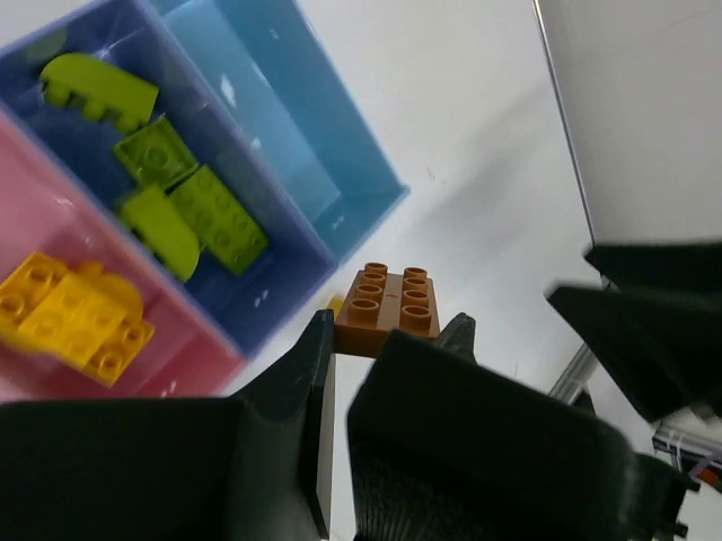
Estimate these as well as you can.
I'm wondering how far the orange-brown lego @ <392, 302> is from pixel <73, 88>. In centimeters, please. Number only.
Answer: 19
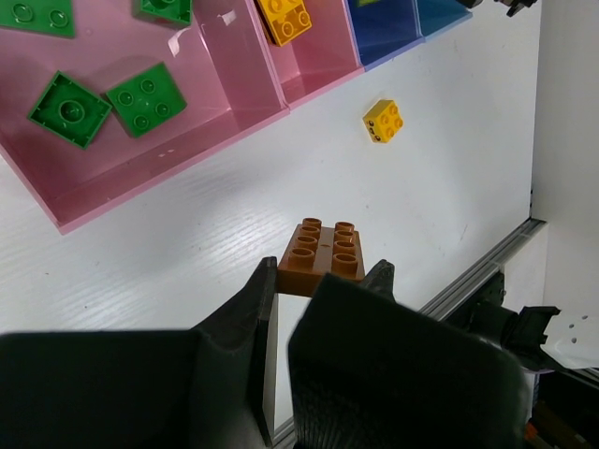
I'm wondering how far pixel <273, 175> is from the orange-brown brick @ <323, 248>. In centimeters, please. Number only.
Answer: 18
